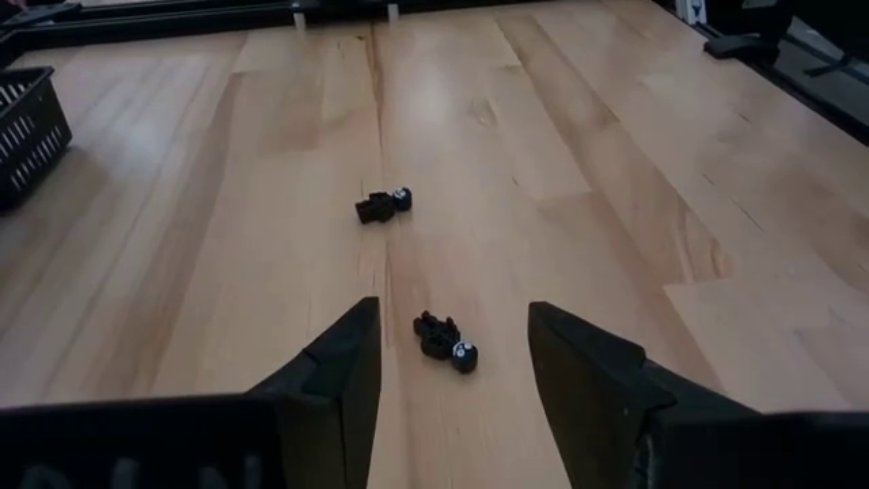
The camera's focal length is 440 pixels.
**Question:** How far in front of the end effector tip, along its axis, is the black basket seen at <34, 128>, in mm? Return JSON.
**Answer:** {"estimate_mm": 221}

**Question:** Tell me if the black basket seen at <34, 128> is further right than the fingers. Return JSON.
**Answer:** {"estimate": false}

